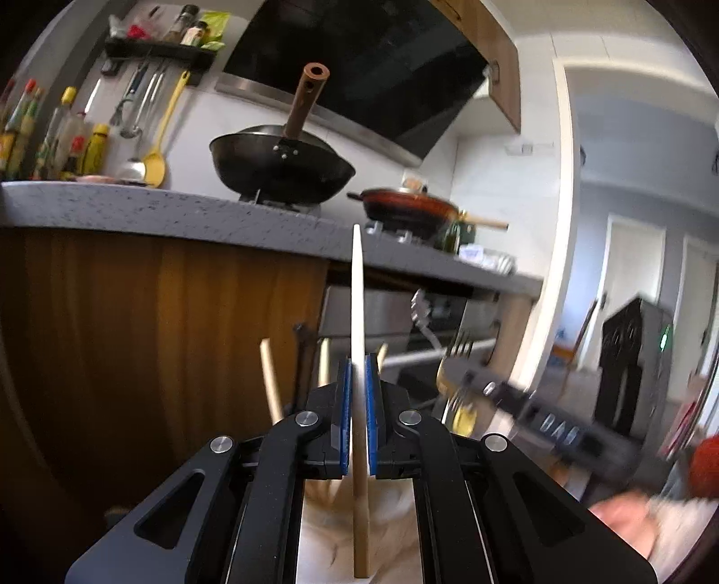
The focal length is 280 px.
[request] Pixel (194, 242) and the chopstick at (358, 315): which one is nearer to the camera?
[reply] the chopstick at (358, 315)
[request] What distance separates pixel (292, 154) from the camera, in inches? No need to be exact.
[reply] 18 inches
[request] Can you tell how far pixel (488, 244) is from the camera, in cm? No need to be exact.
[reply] 122 centimeters
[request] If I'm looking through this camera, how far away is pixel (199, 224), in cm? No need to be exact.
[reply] 23 centimeters
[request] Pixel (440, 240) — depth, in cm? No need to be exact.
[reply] 111 centimeters
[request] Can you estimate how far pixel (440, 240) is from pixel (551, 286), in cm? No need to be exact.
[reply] 53 centimeters
